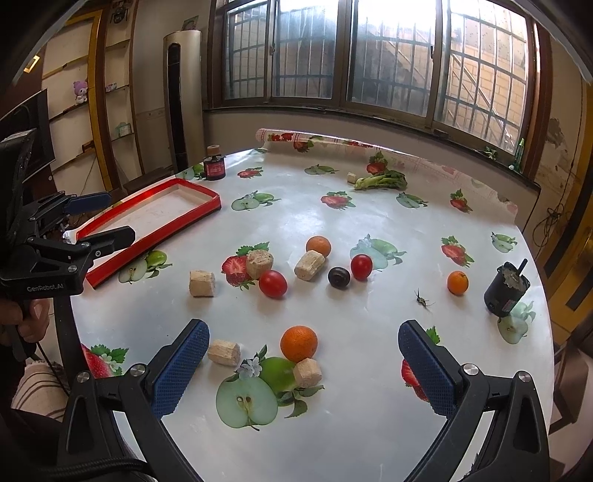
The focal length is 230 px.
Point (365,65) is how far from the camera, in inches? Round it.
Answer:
approx. 44 inches
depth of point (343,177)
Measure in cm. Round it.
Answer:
approx. 59 centimeters
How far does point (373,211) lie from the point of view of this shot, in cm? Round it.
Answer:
approx. 45 centimeters
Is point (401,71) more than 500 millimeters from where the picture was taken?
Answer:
yes
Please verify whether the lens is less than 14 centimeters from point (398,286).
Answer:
no
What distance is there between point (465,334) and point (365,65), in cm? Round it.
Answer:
approx. 169 centimeters
